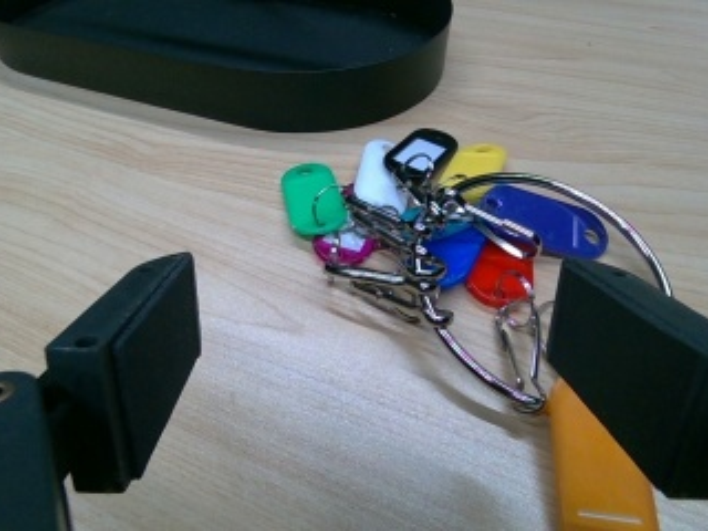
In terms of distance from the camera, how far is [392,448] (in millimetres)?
127

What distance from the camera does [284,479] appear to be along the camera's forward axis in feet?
0.40

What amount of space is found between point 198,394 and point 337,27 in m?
0.25

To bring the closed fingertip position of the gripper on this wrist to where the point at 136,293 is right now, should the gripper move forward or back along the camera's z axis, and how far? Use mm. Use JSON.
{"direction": "back", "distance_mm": 35}

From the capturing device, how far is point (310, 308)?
0.518 ft

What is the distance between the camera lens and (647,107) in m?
0.24

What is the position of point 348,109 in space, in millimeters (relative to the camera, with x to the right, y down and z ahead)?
(-3, -72, 221)

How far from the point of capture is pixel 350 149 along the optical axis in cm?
21.8

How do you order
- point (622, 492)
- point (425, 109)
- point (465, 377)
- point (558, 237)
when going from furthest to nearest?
point (425, 109) > point (558, 237) > point (465, 377) > point (622, 492)

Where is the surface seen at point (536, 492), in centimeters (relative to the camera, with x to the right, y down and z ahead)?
(4.5, 5.6, 12.1)

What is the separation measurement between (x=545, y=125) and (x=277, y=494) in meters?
0.20

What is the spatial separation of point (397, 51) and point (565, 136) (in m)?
0.11

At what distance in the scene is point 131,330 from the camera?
0.07m

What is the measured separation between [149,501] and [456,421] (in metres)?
0.08

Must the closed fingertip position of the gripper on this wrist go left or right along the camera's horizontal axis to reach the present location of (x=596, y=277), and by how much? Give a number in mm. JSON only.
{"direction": "right", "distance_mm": 38}

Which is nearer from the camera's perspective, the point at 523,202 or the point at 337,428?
the point at 337,428

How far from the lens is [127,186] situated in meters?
0.20

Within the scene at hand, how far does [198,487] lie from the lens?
0.12 meters

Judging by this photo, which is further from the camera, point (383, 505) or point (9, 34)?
point (9, 34)

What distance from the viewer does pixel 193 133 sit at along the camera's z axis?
22.7cm

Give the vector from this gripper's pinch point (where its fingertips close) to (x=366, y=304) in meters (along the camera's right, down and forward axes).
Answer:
(0.000, 0.006, 0.047)

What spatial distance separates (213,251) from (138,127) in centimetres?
10.0

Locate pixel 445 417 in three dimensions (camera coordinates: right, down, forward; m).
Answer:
(0.025, 0.042, 0.133)

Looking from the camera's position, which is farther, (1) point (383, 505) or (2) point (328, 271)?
(2) point (328, 271)

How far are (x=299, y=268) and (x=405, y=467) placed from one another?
7.5 cm

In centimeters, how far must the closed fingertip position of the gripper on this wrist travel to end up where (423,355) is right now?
4.3

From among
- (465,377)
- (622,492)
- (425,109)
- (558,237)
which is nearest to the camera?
(622,492)
